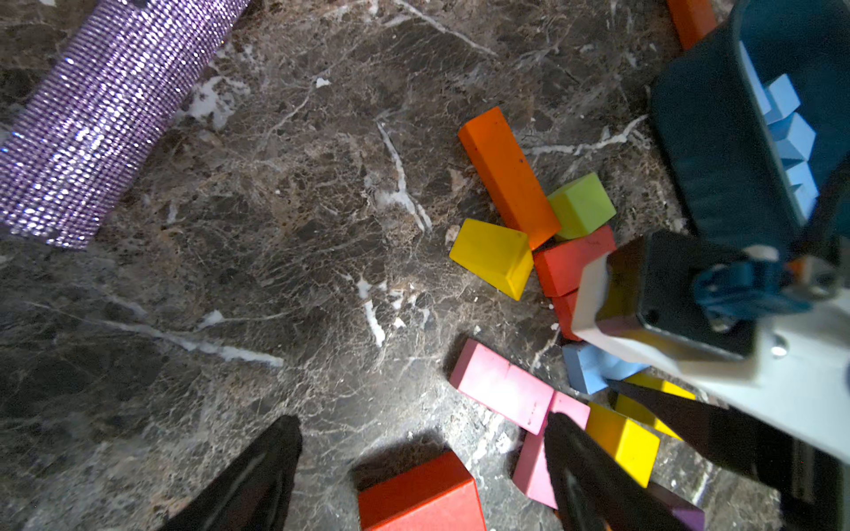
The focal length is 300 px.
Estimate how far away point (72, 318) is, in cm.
14.0
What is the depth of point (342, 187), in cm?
17.9
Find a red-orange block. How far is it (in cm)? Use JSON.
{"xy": [419, 497], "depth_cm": 14.8}
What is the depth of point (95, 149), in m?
0.125
